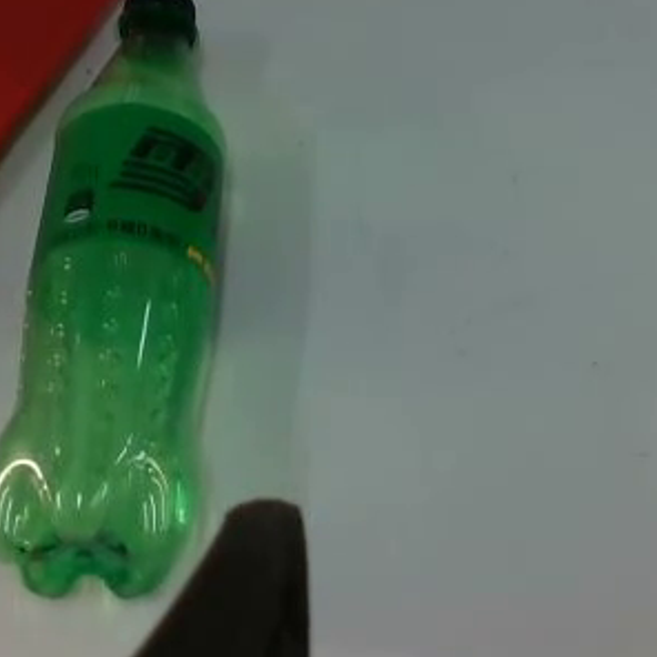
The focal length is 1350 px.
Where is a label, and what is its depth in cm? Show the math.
Pixel: (136, 172)
Edges: (52, 178), (220, 198)
Apparent size = √((220 − 52)² + (198 − 178)²) = 169 px
True size ≈ 5.7 cm
Depth = focal length × true size / apparent size = 1350 × 5.7 / 169 = 45.5 cm
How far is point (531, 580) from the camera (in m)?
0.413
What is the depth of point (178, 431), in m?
0.419
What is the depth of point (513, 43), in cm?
56.6
